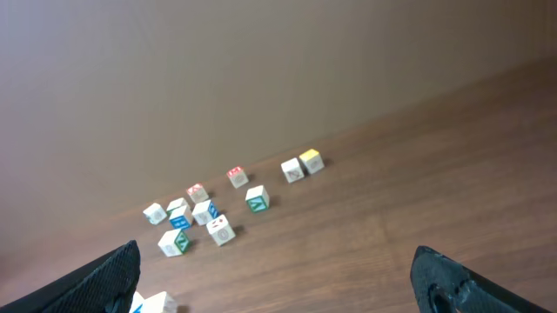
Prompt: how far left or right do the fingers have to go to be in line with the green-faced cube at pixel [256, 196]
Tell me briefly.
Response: Something like 3.4 cm to the left.

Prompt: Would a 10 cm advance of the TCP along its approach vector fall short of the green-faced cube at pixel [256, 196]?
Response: Yep.

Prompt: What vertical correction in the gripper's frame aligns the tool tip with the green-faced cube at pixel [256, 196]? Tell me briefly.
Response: The gripper should go 18.0 cm down.

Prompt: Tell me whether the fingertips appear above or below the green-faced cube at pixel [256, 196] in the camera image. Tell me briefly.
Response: The fingertips appear below the green-faced cube at pixel [256, 196] in the camera image.

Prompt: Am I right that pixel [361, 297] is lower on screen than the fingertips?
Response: Yep.

